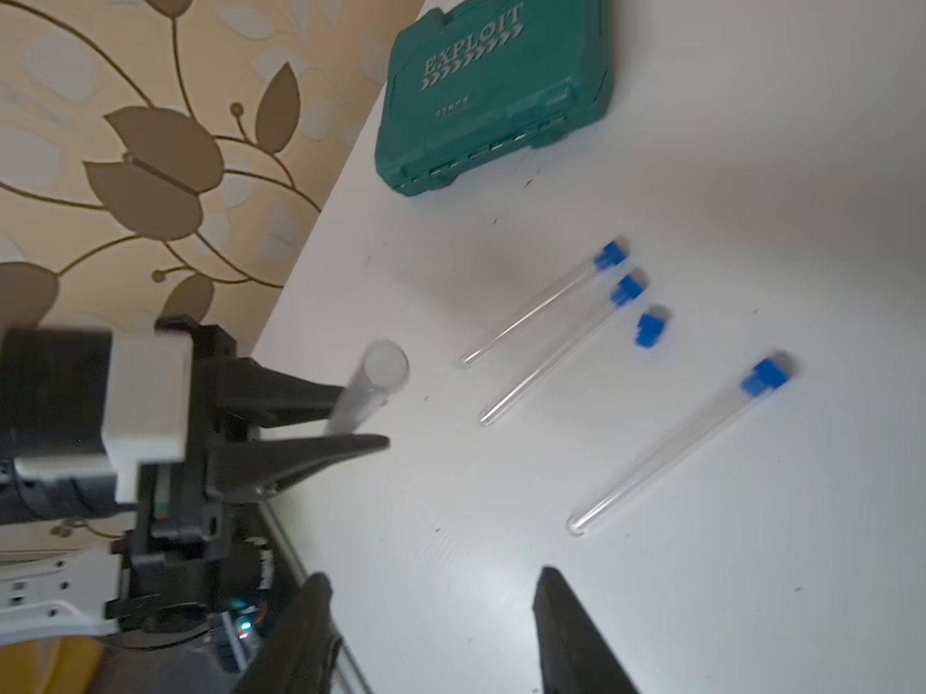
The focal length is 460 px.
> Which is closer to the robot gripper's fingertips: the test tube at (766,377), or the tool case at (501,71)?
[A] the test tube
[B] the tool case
[A] the test tube
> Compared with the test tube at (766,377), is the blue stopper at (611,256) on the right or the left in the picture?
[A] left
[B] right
[A] left
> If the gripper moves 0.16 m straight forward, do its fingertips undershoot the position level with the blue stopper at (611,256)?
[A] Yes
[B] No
[A] Yes
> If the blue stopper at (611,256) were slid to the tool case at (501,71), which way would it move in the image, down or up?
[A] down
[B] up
[B] up
